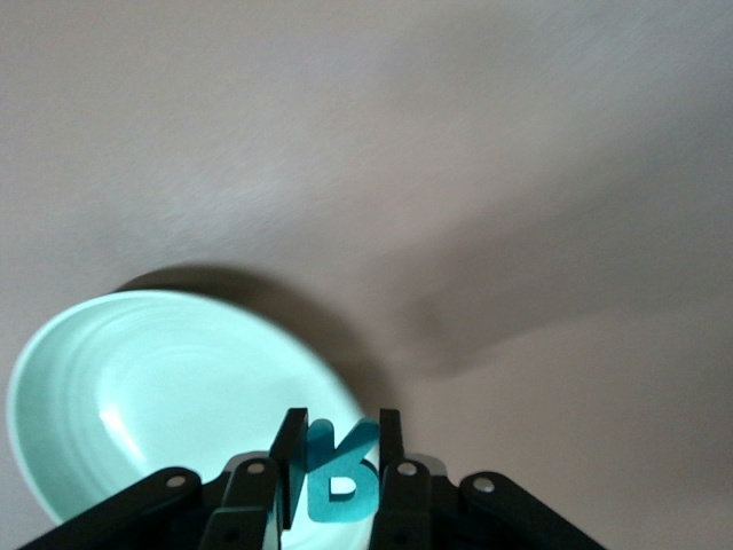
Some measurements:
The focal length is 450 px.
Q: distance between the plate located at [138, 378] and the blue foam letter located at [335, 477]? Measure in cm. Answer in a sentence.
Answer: Between the plate located at [138, 378] and the blue foam letter located at [335, 477], the distance is 14.8 cm.
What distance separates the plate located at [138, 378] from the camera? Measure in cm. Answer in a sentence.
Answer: Relative to the camera, the plate located at [138, 378] sits at a depth of 24.1 cm.
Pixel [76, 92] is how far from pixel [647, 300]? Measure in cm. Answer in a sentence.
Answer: Pixel [647, 300] and pixel [76, 92] are 27.5 cm apart.
